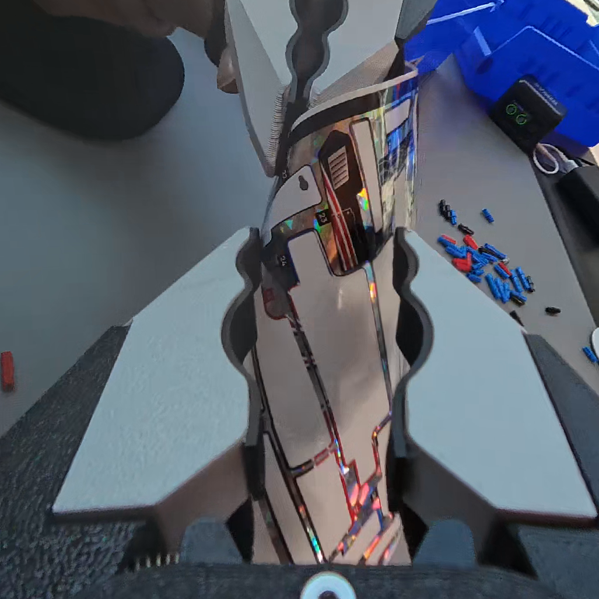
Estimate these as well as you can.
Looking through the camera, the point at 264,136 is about 5.4 inches away.
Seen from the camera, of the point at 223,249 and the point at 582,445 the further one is the point at 223,249.
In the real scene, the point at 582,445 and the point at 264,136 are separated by 4.4 inches, point to point.
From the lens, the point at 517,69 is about 22.2 inches away.
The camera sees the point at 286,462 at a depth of 5.7 inches.
